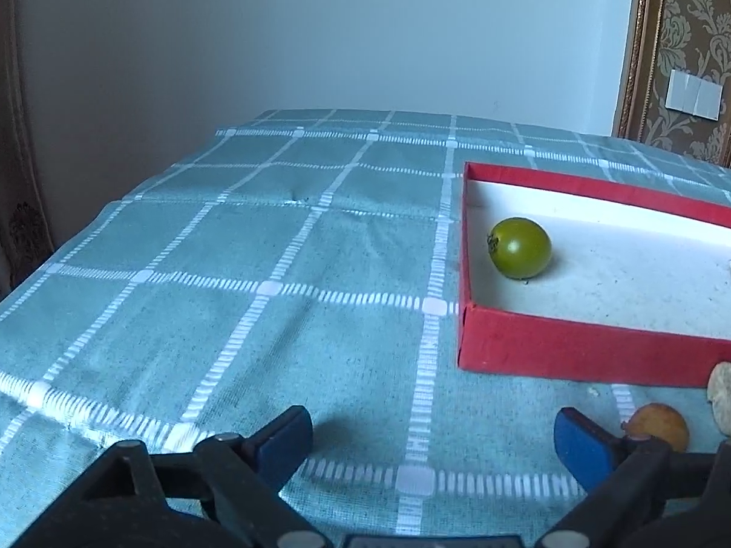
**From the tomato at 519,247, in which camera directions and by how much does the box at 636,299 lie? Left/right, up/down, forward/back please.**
right 7.5 cm, down 2.8 cm, forward 1.3 cm

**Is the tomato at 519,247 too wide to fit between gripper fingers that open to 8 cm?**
no

